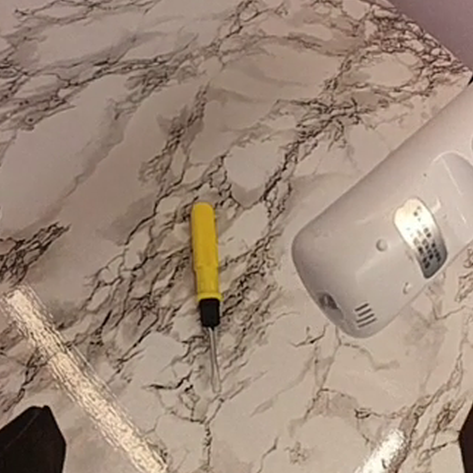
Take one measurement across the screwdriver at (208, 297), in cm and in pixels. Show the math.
Actual size ≈ 14.4 cm
Endpoints: (200, 202), (217, 392)
Size in pixels = √((217 - 200)² + (392 - 202)²) = 191 px
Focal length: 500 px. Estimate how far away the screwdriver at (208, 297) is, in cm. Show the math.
Depth = focal length × actual size / size in pixels = 500 × 14.4 / 191 = 37.7 cm
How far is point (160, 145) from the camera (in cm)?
42.1
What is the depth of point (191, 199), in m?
0.400
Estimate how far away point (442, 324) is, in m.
0.403
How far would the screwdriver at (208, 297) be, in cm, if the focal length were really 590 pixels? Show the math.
Depth = focal length × actual size / size in pixels = 590 × 14.4 / 191 = 44.5 cm
